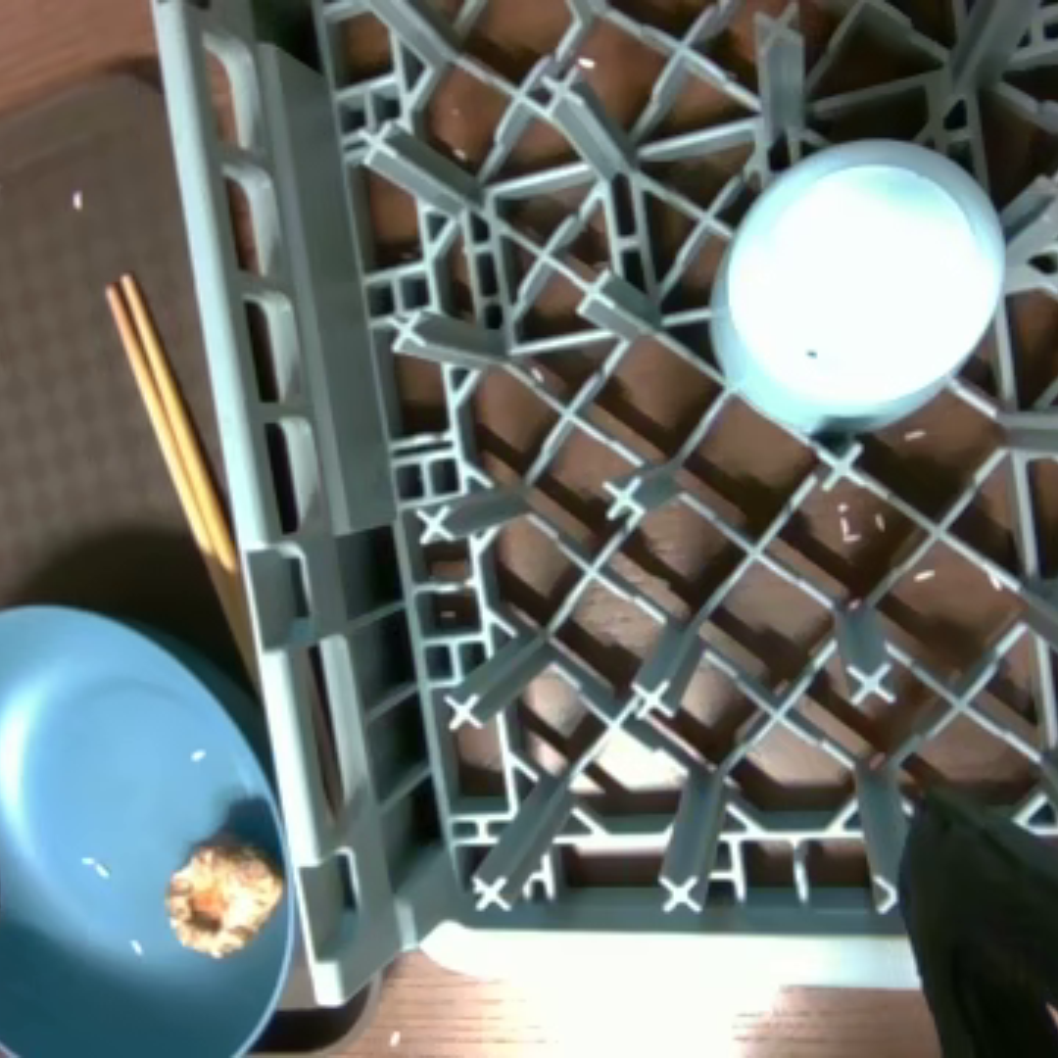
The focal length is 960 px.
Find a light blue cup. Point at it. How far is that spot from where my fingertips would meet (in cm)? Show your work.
Where the fingertips would meet: at (453, 874), depth ≈ 9.5 cm
Light blue cup: at (859, 280), depth ≈ 20.7 cm
Forward = object depth − fingertip depth = 20.7 − 9.5 = 11.2 cm
Right of the fingertips ≈ 8.8 cm
Down from the fingertips ≈ -8.8 cm
Total distance = √(forward² + right² + down²) = √(11.2² + 8.8² + (-8.8)²) = 16.7 cm
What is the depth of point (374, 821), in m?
0.317
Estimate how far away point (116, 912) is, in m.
0.423
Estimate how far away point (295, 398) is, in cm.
30.2
